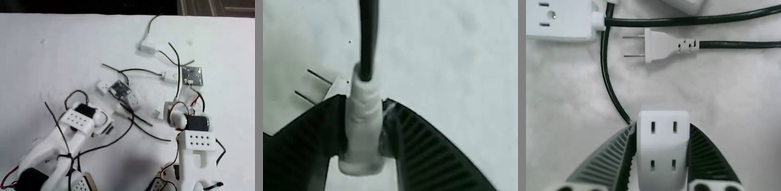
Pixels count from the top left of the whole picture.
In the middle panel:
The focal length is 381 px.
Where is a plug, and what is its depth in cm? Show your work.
Position in the image: (359, 144)
Opposite edges: (345, 120), (382, 120)
Apparent span = 382 - 345 = 37 px
Real span ≈ 1.2 cm
Depth = focal length · real span / apparent span = 381 · 1.2 / 37 = 12.4 cm
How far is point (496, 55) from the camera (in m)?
0.20
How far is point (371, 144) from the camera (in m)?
0.12
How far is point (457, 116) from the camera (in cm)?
19.3
